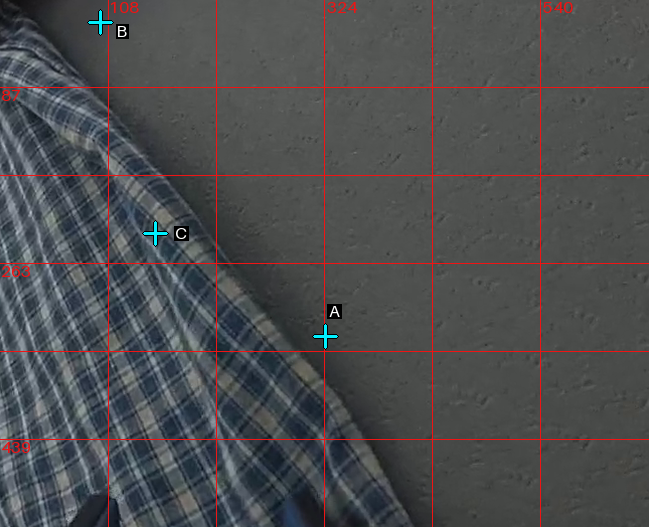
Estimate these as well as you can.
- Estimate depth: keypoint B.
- About 23.0 cm
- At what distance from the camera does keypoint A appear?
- About 16.1 cm
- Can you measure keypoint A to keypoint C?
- About 4.9 cm
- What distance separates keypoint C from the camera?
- About 17.6 cm
